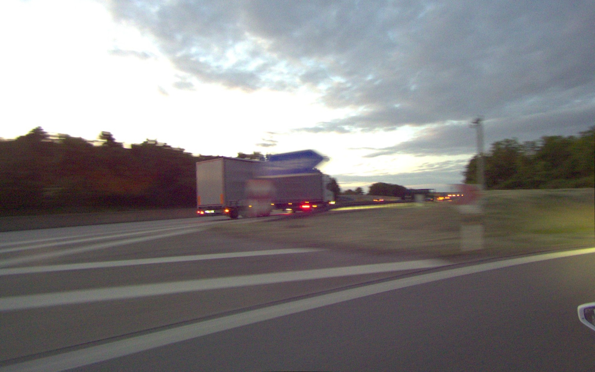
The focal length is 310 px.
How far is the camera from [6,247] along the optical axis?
825 centimetres

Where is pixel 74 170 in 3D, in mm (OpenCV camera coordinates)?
(-35940, -2666, 48770)

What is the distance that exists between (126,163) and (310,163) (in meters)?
58.9

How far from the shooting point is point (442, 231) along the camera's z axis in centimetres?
1093

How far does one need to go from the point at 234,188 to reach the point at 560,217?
55.8ft

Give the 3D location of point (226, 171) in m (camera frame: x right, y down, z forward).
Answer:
(-4.63, -1.00, 19.38)

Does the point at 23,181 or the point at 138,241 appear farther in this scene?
the point at 23,181

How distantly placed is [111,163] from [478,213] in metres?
59.5

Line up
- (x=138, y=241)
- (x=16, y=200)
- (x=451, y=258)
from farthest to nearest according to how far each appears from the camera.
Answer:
(x=16, y=200)
(x=138, y=241)
(x=451, y=258)

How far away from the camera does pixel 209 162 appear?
59.5ft

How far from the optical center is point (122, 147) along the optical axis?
55226 mm

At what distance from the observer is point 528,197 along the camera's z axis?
14.8 m

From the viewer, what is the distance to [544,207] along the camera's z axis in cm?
1402

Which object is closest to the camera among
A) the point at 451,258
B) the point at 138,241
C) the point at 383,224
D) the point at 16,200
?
the point at 451,258

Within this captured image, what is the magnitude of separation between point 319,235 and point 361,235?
4.72ft

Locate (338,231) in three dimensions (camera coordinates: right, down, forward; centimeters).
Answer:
(135, 147, 1070)

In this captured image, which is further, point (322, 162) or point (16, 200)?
point (16, 200)

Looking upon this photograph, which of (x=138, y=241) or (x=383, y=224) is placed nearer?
(x=138, y=241)

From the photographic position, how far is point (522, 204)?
13824mm

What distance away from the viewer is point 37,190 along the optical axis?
44.1 m

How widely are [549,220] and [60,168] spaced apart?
202 feet

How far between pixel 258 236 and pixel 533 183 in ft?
276

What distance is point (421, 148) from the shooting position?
8.16 metres
